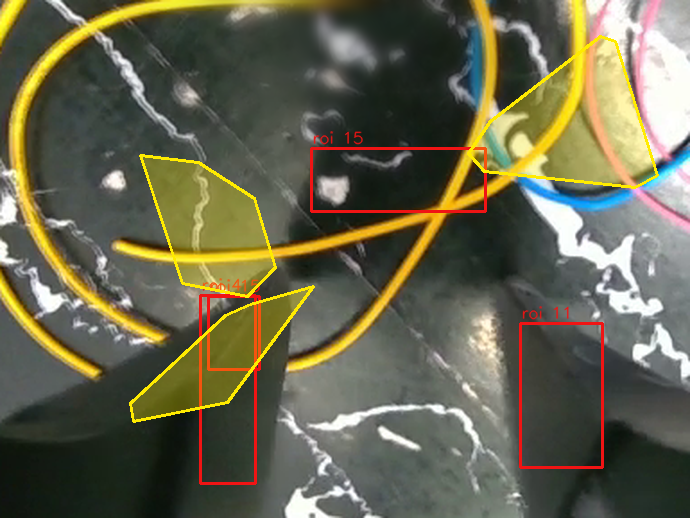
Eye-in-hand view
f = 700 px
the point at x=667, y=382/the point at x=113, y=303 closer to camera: point at x=667, y=382
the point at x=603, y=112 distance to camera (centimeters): 13
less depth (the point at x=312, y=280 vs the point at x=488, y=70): point at x=488, y=70
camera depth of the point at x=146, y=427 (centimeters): 7
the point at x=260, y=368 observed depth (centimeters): 12
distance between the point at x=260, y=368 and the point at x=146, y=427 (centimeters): 5
